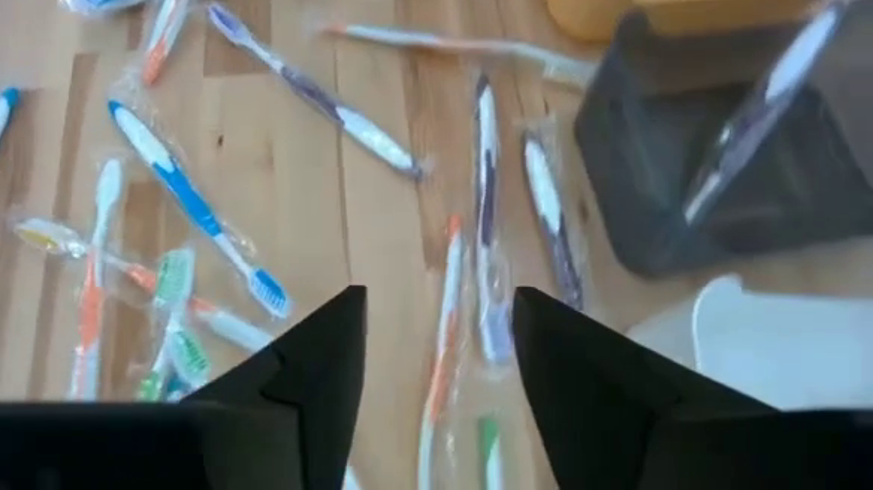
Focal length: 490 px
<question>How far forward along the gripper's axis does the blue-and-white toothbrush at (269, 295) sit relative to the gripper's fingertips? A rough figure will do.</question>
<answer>Roughly 15 cm</answer>
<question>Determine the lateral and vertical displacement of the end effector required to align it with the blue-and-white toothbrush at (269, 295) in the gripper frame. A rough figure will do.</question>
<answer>Left by 8 cm, down by 8 cm</answer>
